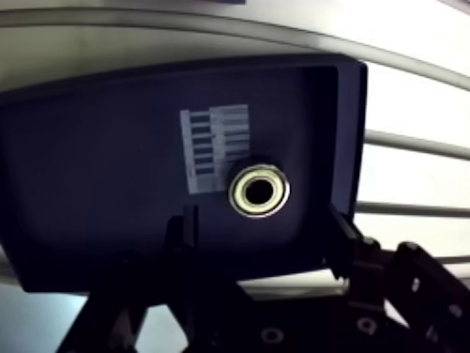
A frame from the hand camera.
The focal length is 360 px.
### Is a left pan the correct fix for the dark rectangular tray at (82, 169) being off-centre?
yes

### To protect a centred gripper from the dark rectangular tray at (82, 169), on which side should a bumper pad go, left or right?
left

